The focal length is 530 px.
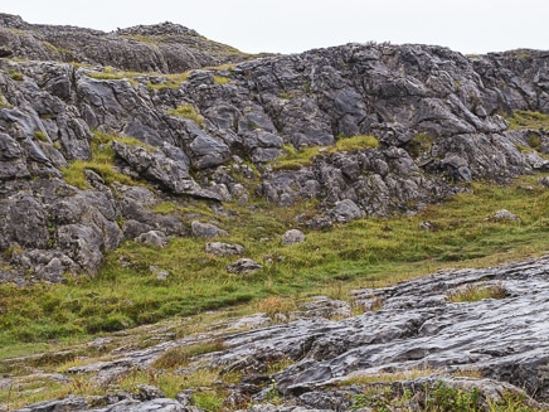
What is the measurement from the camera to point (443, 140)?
185ft

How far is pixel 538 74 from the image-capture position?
2999 inches

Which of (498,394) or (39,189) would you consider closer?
(498,394)

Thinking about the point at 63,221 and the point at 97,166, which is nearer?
the point at 63,221

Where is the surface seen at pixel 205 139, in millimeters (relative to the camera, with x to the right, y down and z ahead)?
(-6750, -6520, 50977)

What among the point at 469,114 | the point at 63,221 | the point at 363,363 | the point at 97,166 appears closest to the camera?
the point at 363,363

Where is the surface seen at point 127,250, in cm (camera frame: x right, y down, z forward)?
(-1046, 314, 3660)

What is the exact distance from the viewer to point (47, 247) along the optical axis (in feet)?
111

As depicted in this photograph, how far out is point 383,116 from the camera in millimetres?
59044

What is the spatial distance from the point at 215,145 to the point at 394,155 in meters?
17.7

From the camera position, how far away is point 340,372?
1154cm

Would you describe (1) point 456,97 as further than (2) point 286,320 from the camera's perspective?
Yes

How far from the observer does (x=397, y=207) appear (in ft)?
159

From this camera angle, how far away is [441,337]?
12.7 m

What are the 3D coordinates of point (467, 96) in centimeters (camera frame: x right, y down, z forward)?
(2259, -1290, 6440)

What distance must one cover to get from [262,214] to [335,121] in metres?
17.8

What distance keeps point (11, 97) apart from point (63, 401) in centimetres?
3905

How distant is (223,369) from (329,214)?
106 ft

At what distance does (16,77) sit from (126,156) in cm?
1312

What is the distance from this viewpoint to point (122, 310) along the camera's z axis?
2809cm

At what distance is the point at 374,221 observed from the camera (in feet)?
150

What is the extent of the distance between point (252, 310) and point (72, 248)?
1498 centimetres

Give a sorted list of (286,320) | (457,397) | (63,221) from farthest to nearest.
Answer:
(63,221), (286,320), (457,397)
